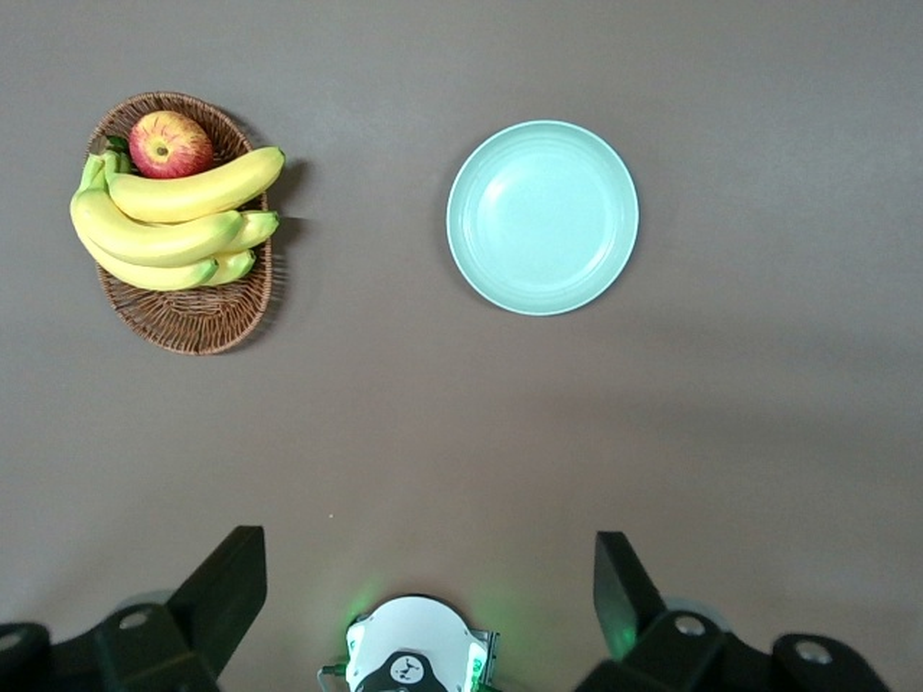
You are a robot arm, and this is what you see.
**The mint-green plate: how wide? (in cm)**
Approx. 19.7 centimetres.

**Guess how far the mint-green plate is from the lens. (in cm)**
Approx. 59.6 centimetres.

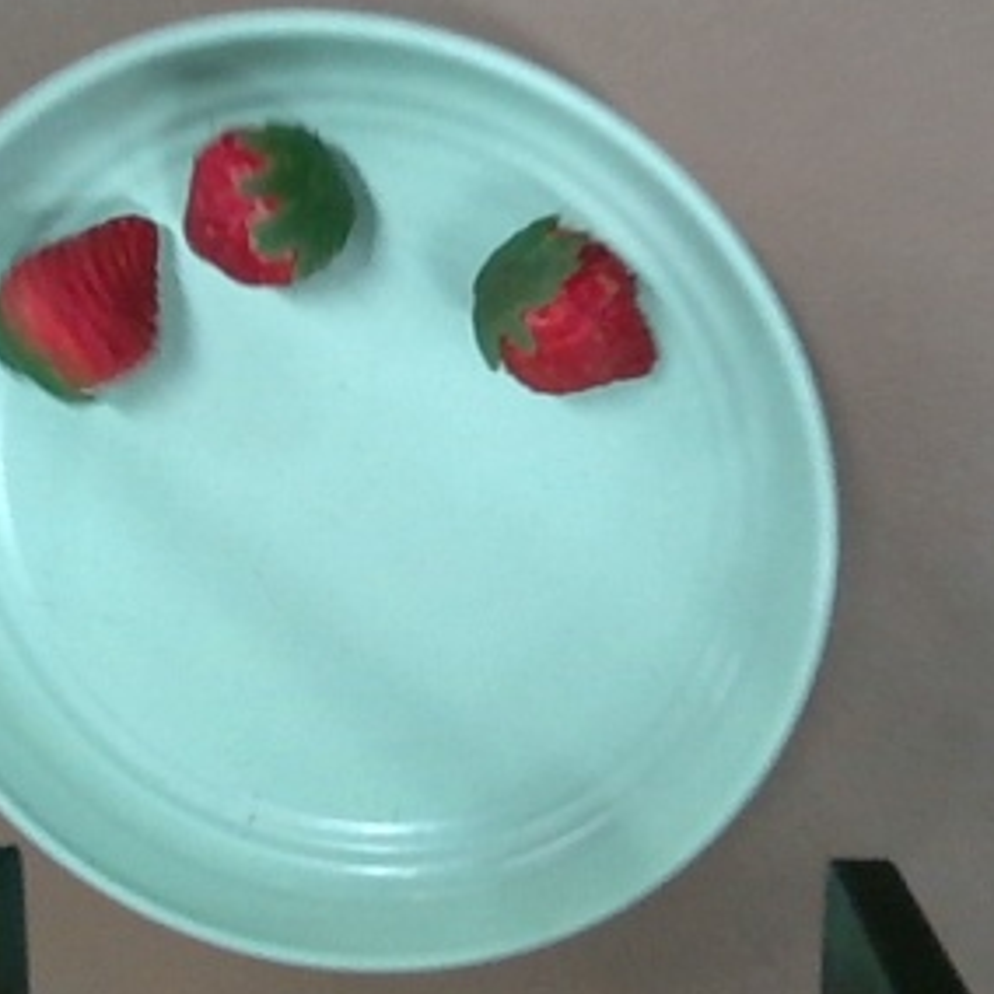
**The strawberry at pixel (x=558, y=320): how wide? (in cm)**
Approx. 3.0 centimetres.

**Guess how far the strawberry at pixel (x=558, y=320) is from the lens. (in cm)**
Approx. 24.2 centimetres.

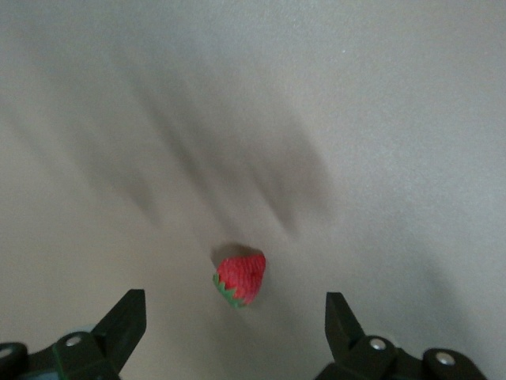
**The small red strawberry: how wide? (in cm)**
Approx. 3.1 centimetres.

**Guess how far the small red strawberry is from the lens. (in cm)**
Approx. 19.4 centimetres.

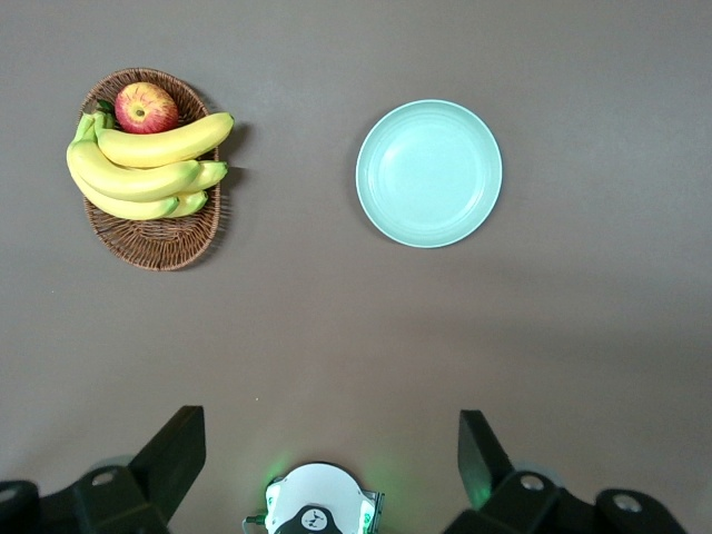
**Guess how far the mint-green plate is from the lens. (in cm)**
Approx. 60.7 centimetres.

